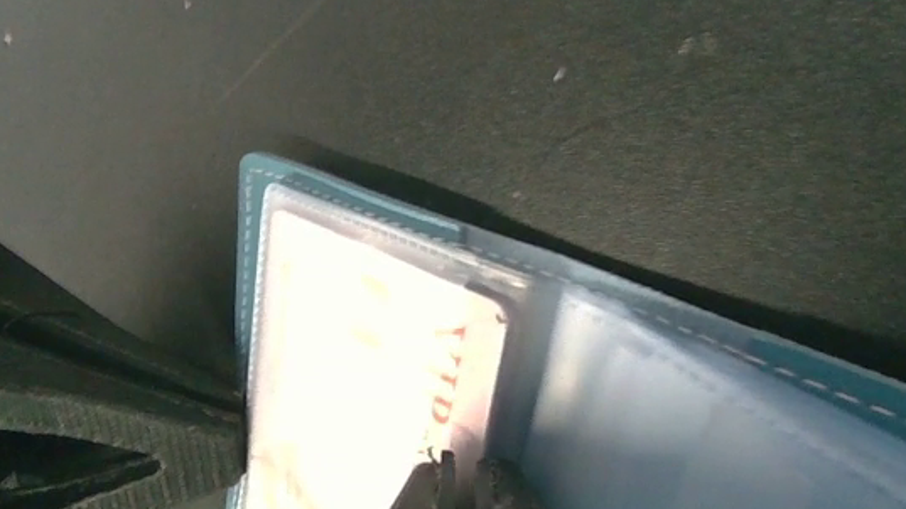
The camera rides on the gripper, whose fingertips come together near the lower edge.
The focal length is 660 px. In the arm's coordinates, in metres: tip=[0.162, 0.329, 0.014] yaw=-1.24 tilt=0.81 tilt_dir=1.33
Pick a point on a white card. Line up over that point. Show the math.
White card: at (375, 361)
Going straight down, the gripper lands at: (467, 496)
Gap right in the picture ≈ -0.018 m
Gap up in the picture ≈ 0.018 m
Picture right, in the arm's axes = (cos(yaw), sin(yaw)) = (cos(-1.24), sin(-1.24)) = (0.325, -0.946)
Picture up, in the arm's axes = (-sin(yaw), cos(yaw)) = (0.946, 0.325)
Move = gap right × picture right + gap up × picture up = -0.018 × (0.325, -0.946) + 0.018 × (0.946, 0.325) = (0.011, 0.023) m
Target = tip + move = (0.162, 0.329) + (0.011, 0.023) = (0.173, 0.352) m
Length of the move = √(0.011² + 0.023²) = 0.025 m
Already lined up (within 0.02 m)? 0.025 ≥ 0.02, so no
